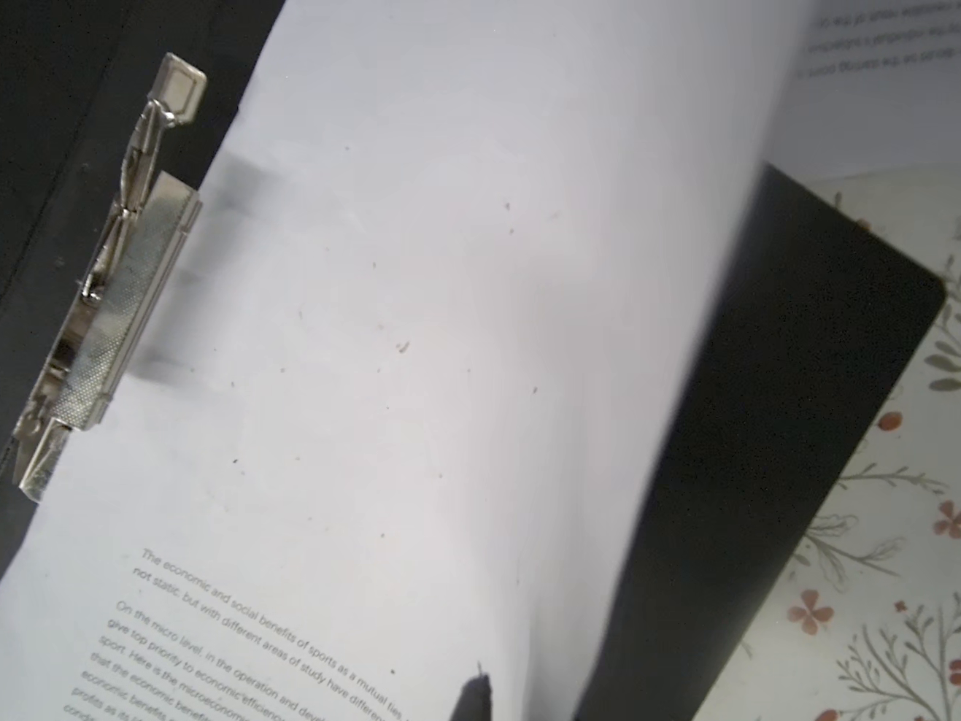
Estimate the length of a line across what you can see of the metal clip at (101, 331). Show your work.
Actual size ≈ 13.0 cm
Edges: (34, 500), (204, 75)
Apparent size = √((204 − 34)² + (500 − 75)²) = 458 px
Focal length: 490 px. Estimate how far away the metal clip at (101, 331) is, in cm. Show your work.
Distance = focal length × actual size ÷ apparent size = 490 × 13.0 ÷ 458 = 13.9 cm
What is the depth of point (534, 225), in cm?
13.6
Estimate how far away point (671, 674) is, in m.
0.17
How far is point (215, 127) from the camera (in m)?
0.14
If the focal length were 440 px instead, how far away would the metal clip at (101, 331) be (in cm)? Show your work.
Distance = focal length × actual size ÷ apparent size = 440 × 13.0 ÷ 458 = 12.5 cm
